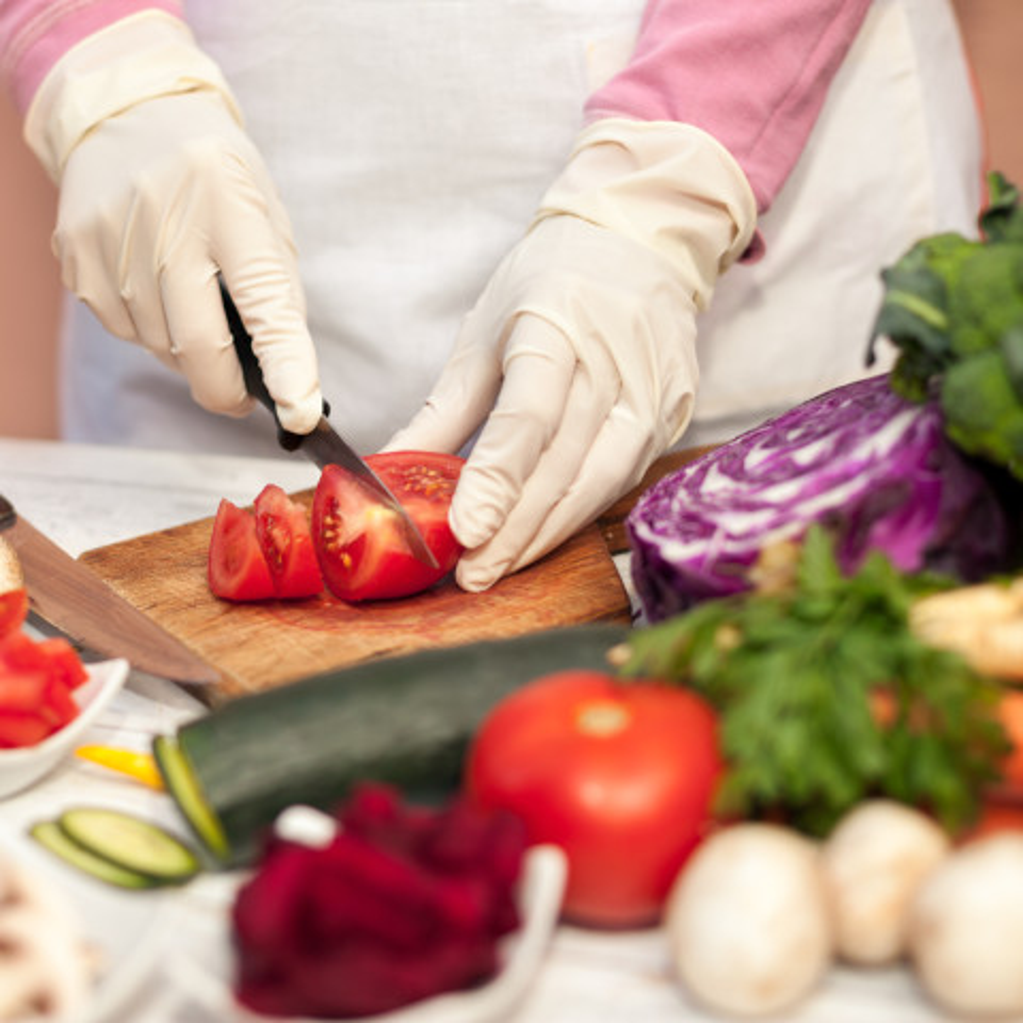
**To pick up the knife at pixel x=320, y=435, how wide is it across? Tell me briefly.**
That'd be about 2.3 cm.

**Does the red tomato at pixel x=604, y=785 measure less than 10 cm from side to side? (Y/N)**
Y

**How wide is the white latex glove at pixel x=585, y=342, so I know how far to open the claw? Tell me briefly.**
About 10.5 cm.

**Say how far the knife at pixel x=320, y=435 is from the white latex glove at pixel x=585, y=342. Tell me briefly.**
Approximately 12.6 cm.

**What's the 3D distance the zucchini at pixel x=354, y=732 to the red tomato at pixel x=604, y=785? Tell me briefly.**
They're about 9.3 cm apart.

